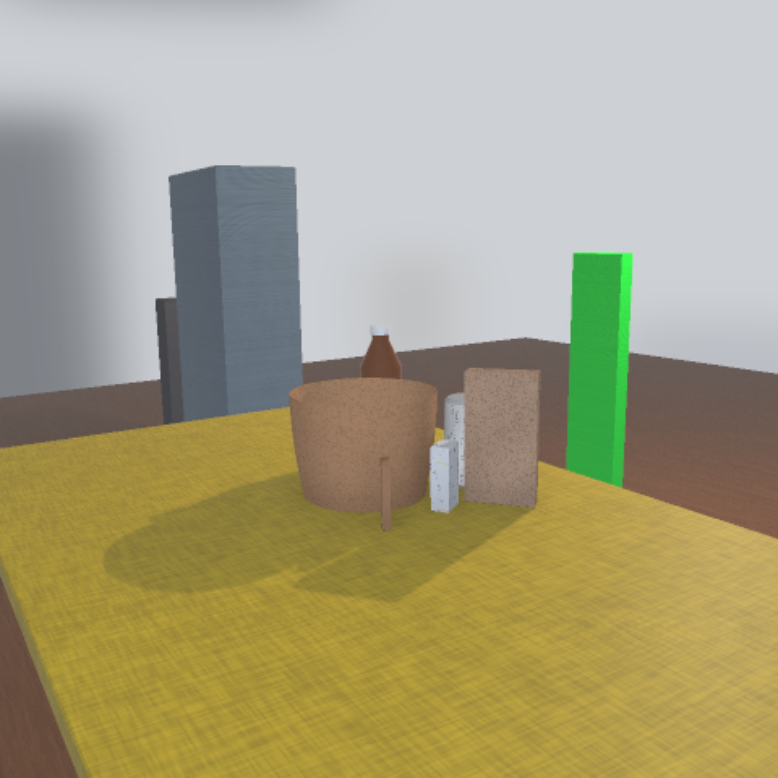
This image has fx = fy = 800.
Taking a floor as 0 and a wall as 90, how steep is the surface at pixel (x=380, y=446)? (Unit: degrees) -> 85 deg
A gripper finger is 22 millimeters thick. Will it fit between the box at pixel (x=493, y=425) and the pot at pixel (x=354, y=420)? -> yep
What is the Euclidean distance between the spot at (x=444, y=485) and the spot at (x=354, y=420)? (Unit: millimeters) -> 142 millimeters
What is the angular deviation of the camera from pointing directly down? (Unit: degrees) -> 79 deg
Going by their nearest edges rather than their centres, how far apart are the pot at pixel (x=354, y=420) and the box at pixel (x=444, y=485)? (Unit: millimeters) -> 13 millimeters
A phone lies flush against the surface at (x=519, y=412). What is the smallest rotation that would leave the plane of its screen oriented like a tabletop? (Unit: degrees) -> 90 deg
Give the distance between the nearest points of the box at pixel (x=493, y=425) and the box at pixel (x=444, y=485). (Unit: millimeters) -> 12 millimeters
